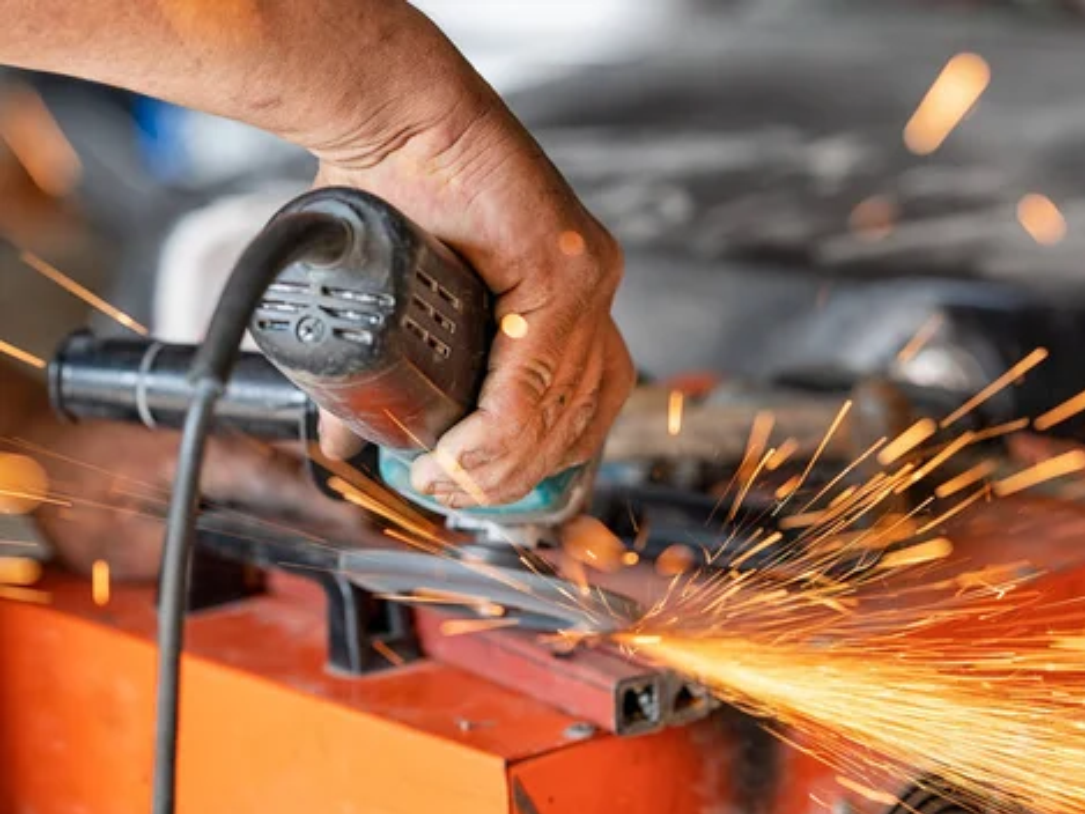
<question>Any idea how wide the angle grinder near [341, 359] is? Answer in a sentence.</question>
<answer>My estimate is 10.5 cm.</answer>
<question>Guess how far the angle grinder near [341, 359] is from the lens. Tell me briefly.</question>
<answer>Close to 86.6 cm.</answer>
